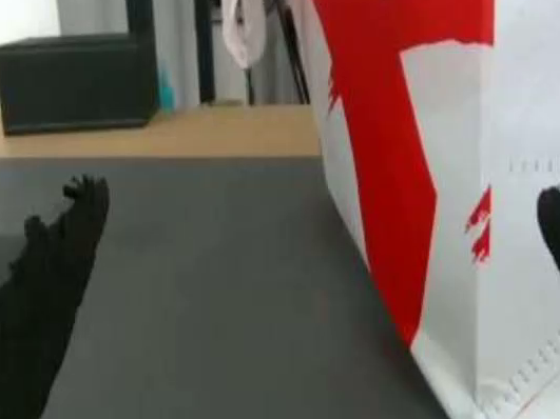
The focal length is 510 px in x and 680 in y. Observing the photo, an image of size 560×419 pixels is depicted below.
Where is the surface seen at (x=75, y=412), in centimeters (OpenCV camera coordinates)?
(-10.0, 7.5, 25.2)

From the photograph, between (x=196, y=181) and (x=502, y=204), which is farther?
(x=196, y=181)

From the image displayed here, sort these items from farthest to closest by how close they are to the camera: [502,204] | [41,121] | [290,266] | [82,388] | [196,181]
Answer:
[41,121]
[196,181]
[290,266]
[82,388]
[502,204]

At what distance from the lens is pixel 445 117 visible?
0.199 m

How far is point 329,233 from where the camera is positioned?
1.344 ft

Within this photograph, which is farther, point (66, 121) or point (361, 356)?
point (66, 121)

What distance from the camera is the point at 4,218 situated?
0.467 metres

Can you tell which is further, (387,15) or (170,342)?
(170,342)

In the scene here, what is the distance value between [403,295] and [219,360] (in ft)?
0.347

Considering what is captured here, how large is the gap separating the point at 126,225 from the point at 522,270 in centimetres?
32.9

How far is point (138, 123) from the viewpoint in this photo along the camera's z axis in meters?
0.728

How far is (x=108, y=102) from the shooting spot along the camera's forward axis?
718mm

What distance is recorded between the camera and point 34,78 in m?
0.704

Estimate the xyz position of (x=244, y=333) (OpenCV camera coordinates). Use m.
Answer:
(-0.021, 0.055, 0.304)

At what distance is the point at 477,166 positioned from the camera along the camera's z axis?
0.636 ft

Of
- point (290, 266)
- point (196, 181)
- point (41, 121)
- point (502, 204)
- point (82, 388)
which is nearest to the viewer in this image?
point (502, 204)

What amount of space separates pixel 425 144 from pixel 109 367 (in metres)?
0.189

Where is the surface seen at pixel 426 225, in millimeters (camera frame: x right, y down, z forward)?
(62, 5, 216)

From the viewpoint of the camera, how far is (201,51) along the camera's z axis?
154.5 cm

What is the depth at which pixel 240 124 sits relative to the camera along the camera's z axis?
72.1 cm

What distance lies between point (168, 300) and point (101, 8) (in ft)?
2.623

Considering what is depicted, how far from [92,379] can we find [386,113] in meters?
0.183

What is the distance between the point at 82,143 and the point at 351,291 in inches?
18.41
